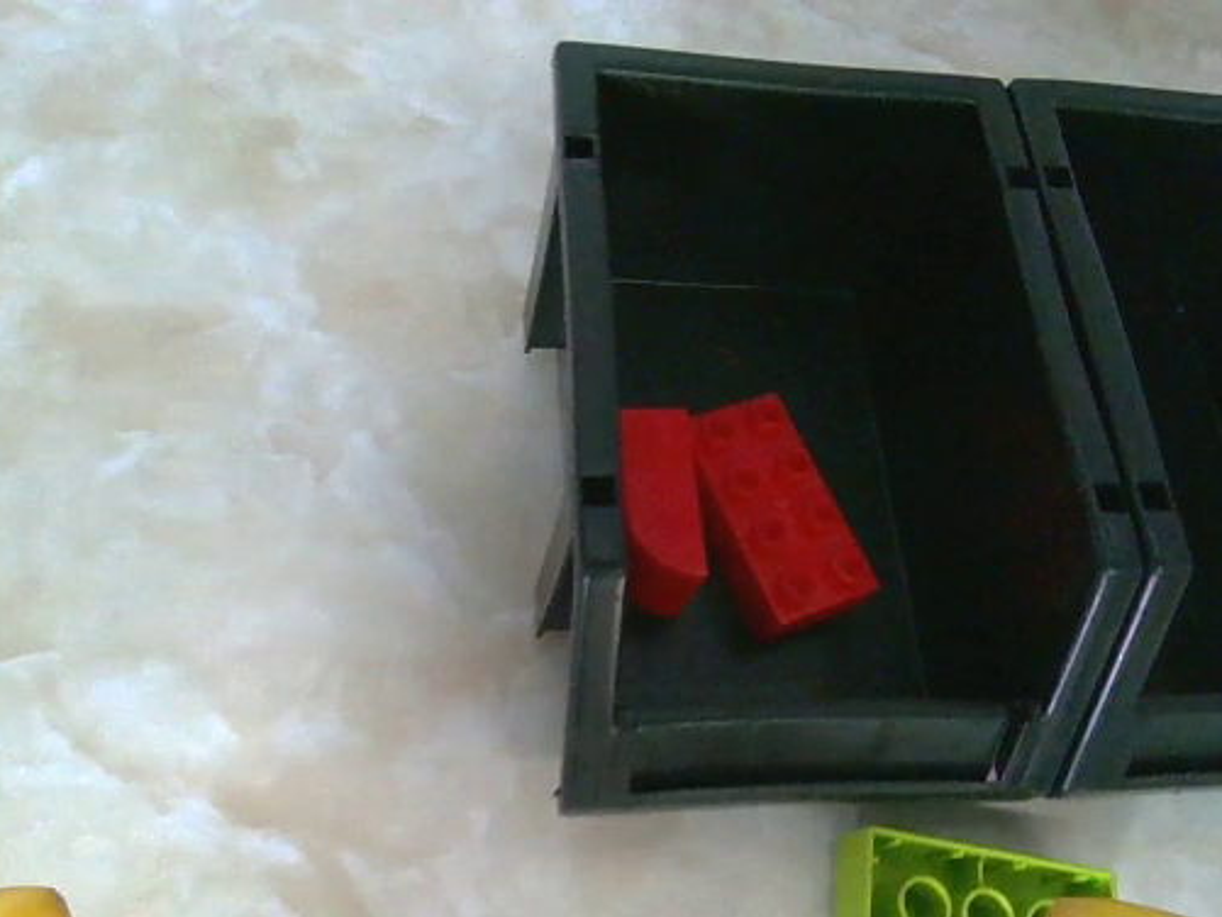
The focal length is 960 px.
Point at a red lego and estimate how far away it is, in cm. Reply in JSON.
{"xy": [784, 537], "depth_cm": 25.5}
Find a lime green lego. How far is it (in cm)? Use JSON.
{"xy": [940, 908], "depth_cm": 22.9}
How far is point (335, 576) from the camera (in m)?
0.260
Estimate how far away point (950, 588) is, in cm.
25.7
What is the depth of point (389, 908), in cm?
23.2
